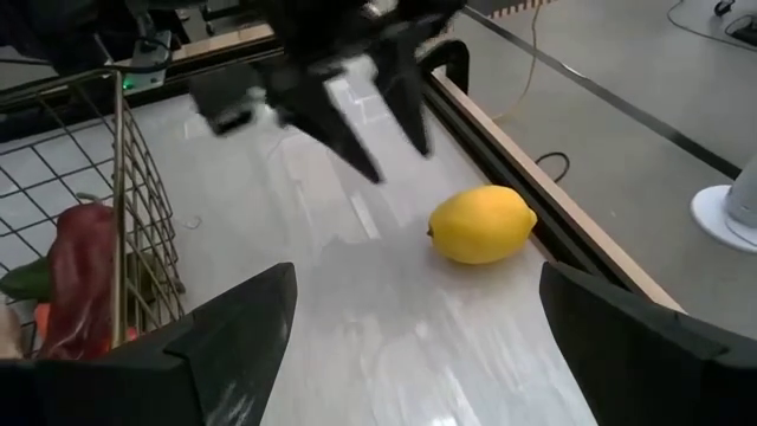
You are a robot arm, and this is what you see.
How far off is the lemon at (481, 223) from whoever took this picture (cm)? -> Estimated at 24.5 centimeters.
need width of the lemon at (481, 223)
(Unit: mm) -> Just about 67 millimeters.
